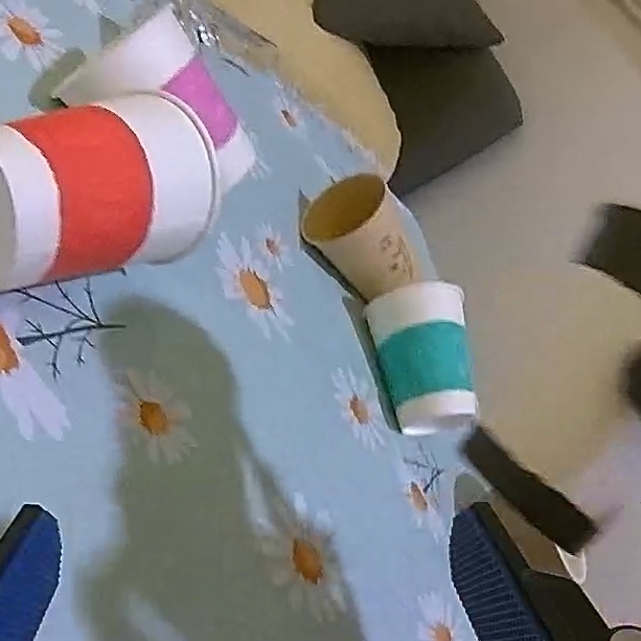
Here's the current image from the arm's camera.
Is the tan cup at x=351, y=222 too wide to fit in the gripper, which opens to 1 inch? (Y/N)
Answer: Y
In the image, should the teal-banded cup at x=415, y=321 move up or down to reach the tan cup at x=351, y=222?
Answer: up
